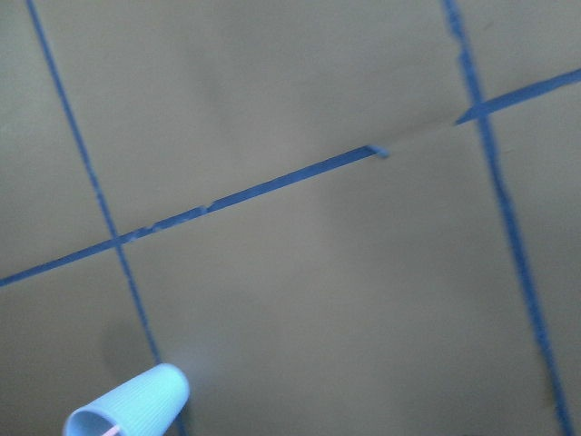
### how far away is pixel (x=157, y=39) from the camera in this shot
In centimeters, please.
41.4

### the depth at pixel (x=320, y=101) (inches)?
14.6

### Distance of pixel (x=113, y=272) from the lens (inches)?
19.1

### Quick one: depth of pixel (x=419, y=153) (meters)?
0.349

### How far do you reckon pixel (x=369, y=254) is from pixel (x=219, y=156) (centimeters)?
17.3

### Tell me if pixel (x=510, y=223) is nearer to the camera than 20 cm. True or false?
False.

